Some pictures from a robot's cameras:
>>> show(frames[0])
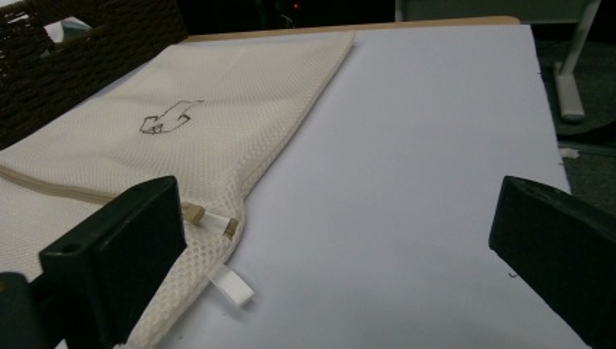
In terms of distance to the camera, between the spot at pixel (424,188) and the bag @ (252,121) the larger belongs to the bag @ (252,121).
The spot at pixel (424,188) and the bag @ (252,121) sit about 6.4 in from each other.
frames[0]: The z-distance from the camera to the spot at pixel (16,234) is 9.3 in.
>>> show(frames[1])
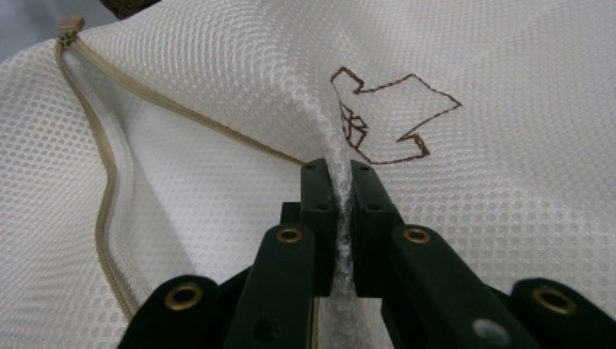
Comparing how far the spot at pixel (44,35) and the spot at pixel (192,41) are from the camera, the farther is the spot at pixel (44,35).
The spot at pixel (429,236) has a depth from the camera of 2.8 in.
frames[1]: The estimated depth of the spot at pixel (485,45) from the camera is 8.7 in.
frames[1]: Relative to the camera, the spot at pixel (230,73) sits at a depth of 5.2 in.
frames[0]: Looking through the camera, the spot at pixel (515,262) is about 3.2 in away.
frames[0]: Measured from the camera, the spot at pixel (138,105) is 14.0 in away.
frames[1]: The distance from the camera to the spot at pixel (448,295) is 2.2 in.
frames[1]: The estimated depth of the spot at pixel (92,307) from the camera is 5.0 in.
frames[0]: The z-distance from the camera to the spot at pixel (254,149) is 10.2 in.
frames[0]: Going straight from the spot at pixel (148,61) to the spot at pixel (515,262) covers 22.1 in.
